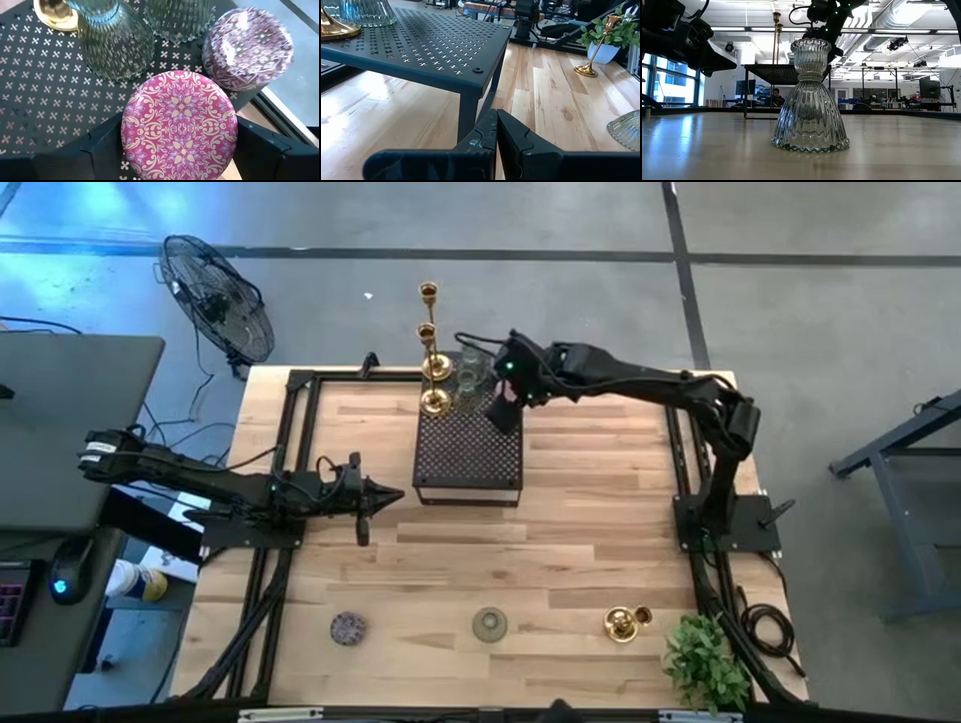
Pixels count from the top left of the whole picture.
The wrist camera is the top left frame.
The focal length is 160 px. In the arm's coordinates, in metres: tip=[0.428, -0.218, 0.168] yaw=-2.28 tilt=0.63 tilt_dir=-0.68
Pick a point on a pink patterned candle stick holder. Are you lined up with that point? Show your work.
Pink patterned candle stick holder: pixel (180, 124)
Going straight down, the gripper lands at: (177, 117)
Error right in the image ≈ -0.001 m
Error up in the image ≈ -0.006 m
Image right, in the arm's axes = (cos(yaw), sin(yaw)) = (cos(-2.28), sin(-2.28)) = (-0.651, -0.759)
Image up, in the arm's axes = (-sin(yaw), cos(yaw)) = (0.759, -0.651)
Move = error right * image right + error up * image up = -0.001 * (-0.651, -0.759) + (-0.006) * (0.759, -0.651) = (-0.004, 0.005) m
New position = tip + move = (0.428, -0.218) + (-0.004, 0.005) = (0.424, -0.213) m
Length of the move = sqrt((-0.004)^2 + 0.005^2) = 0.006 m
Lined up (within 0.02 m)? 0.006 < 0.02, so yes
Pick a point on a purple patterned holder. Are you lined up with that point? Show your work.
Purple patterned holder: pixel (247, 47)
Going straight down, the gripper lands at: (177, 117)
Error right in the image ≈ 0.051 m
Error up in the image ≈ 0.049 m
Image right, in the arm's axes = (cos(yaw), sin(yaw)) = (cos(-2.28), sin(-2.28)) = (-0.651, -0.759)
Image up, in the arm's axes = (-sin(yaw), cos(yaw)) = (0.759, -0.651)
Move = error right * image right + error up * image up = 0.051 * (-0.651, -0.759) + 0.049 * (0.759, -0.651) = (0.004, -0.071) m
New position = tip + move = (0.428, -0.218) + (0.004, -0.071) = (0.432, -0.289) m
Length of the move = sqrt(0.004^2 + (-0.071)^2) = 0.071 m
Lined up (within 0.02 m)? 0.071 >= 0.02, so no
